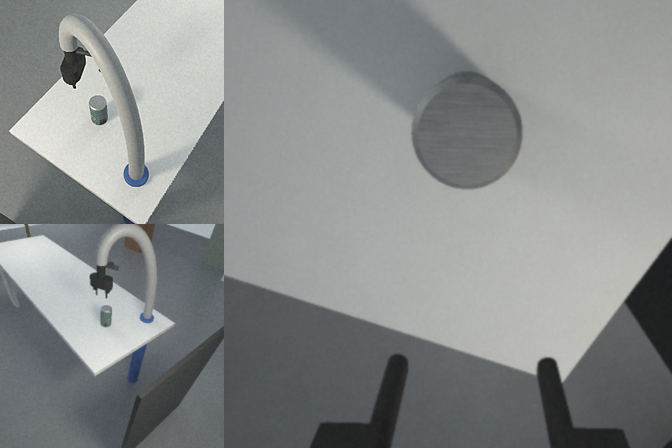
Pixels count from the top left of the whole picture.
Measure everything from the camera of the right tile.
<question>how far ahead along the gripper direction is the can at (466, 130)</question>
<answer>0.113 m</answer>
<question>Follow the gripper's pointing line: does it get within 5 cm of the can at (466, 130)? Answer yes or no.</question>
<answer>No</answer>
